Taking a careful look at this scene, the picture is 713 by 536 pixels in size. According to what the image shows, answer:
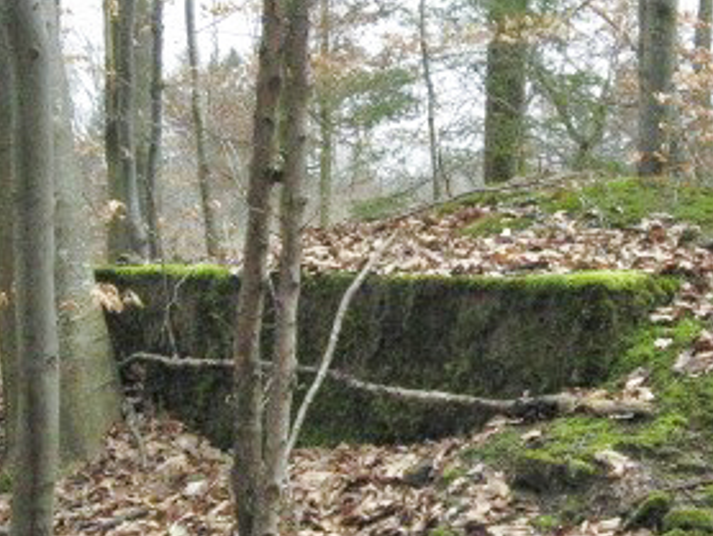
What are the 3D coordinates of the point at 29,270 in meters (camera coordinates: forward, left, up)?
(4.72, 1.32, -0.01)

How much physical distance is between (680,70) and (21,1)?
207 inches

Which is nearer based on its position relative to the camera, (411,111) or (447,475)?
(447,475)

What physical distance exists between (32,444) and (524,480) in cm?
216

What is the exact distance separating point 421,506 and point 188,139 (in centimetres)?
1545

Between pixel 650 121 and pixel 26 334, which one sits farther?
pixel 650 121

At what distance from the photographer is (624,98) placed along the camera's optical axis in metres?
11.5

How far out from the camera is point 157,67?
11391 millimetres

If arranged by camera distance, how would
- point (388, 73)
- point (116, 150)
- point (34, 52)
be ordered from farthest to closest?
1. point (388, 73)
2. point (116, 150)
3. point (34, 52)

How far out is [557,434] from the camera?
17.7 feet

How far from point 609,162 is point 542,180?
3.37 meters

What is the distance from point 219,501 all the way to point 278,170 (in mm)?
2704

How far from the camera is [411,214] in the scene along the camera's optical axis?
8103 millimetres

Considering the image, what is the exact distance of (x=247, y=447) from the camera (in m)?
4.43

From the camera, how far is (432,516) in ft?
17.0

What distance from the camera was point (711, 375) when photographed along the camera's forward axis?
5.45 m

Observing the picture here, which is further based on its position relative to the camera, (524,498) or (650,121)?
(650,121)

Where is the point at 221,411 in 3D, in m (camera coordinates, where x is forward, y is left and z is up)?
(7.45, 0.87, -0.93)

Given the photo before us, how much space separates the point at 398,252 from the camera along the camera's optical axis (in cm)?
722

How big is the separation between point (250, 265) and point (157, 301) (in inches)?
148

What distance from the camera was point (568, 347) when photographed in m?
5.92

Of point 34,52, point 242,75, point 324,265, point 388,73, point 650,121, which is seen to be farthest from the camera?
point 242,75

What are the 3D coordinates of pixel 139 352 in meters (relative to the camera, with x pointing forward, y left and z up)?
(7.81, 1.46, -0.57)
